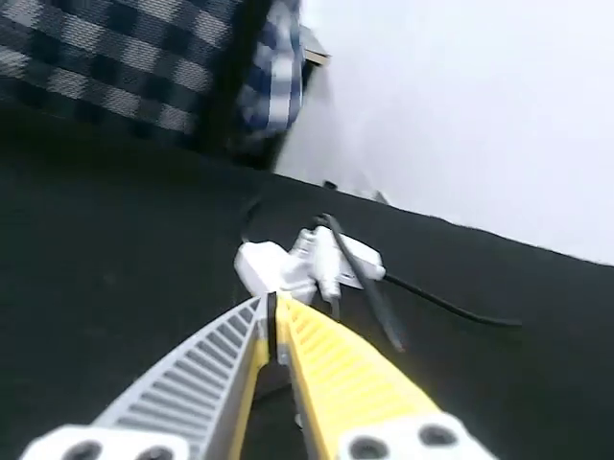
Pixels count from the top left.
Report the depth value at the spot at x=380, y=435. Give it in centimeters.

Roughly 7.3 cm from the viewpoint.

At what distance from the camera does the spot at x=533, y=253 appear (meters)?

Maybe 0.506 m.

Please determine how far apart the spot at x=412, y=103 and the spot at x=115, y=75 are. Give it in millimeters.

About 1162 mm apart.

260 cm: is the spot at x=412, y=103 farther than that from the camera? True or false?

false

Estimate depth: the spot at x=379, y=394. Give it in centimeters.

8.7 cm or so.

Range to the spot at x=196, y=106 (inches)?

Depth: 20.6 in.

